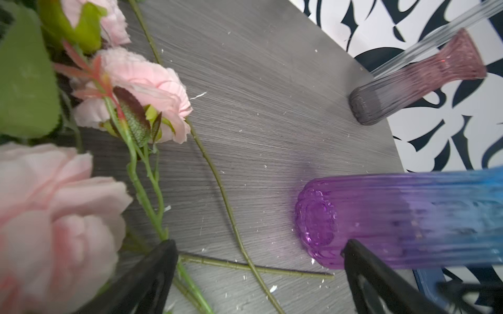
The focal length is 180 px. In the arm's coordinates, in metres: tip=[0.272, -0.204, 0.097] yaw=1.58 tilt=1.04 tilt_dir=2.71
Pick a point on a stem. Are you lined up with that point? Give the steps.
Stem: pixel (187, 257)
Where the gripper would land, going straight down: (199, 246)
Offset right in the picture ≈ -0.008 m
Offset up in the picture ≈ -0.008 m
Picture right, in the arm's axes = (cos(yaw), sin(yaw)) = (cos(1.58), sin(1.58)) = (-0.009, 1.000)
Picture up, in the arm's axes = (-sin(yaw), cos(yaw)) = (-1.000, -0.009)
Move = offset right * picture right + offset up * picture up = -0.008 * (-0.009, 1.000) + (-0.008) * (-1.000, -0.009) = (0.008, -0.008) m
Goal = tip + move = (0.272, -0.204) + (0.008, -0.008) = (0.280, -0.212) m
Distance to move = sqrt(0.008^2 + (-0.008)^2) = 0.011 m
Lined up (within 0.02 m)? 0.011 < 0.02, so yes
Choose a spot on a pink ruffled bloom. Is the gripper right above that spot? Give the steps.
Pink ruffled bloom: pixel (63, 226)
Where the gripper would land, going straight down: (199, 246)
Offset right in the picture ≈ -0.079 m
Offset up in the picture ≈ 0.011 m
Picture right, in the arm's axes = (cos(yaw), sin(yaw)) = (cos(1.58), sin(1.58)) = (-0.009, 1.000)
Picture up, in the arm's axes = (-sin(yaw), cos(yaw)) = (-1.000, -0.009)
Move = offset right * picture right + offset up * picture up = -0.079 * (-0.009, 1.000) + 0.011 * (-1.000, -0.009) = (-0.010, -0.079) m
Goal = tip + move = (0.272, -0.204) + (-0.010, -0.079) = (0.262, -0.283) m
Distance to move = sqrt((-0.010)^2 + (-0.079)^2) = 0.080 m
Lined up (within 0.02 m)? 0.080 >= 0.02, so no
